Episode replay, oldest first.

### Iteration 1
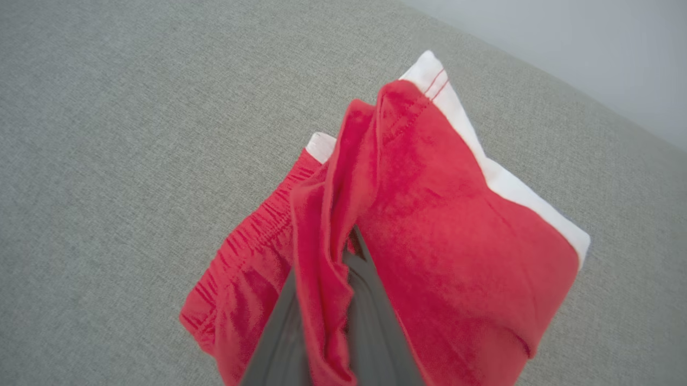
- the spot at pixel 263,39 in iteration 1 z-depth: 21.3 cm.
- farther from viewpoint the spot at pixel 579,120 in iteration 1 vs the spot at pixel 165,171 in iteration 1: The spot at pixel 579,120 in iteration 1.

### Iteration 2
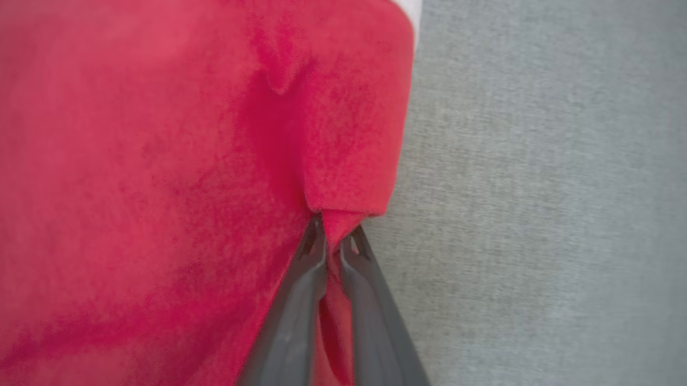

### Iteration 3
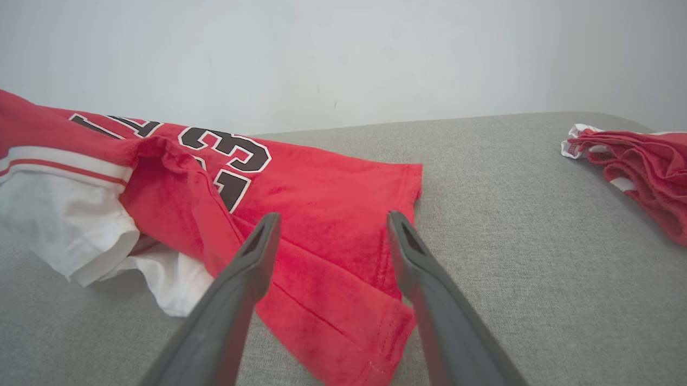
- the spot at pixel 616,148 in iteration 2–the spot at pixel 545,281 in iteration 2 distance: 6.6 cm.
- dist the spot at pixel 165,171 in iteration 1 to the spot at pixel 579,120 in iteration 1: 31.4 cm.
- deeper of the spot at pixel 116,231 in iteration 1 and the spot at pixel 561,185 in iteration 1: The spot at pixel 561,185 in iteration 1.
